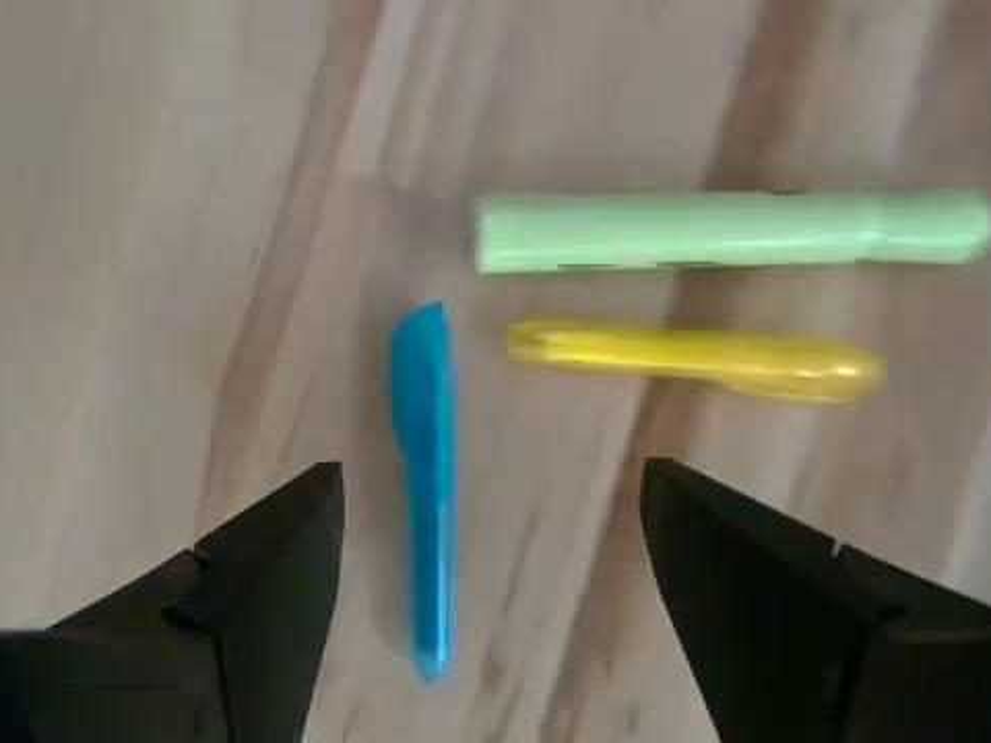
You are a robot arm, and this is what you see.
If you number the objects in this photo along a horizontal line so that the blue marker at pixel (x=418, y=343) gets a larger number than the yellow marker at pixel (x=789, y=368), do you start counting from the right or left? right
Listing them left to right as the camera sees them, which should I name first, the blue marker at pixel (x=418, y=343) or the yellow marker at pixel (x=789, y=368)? the blue marker
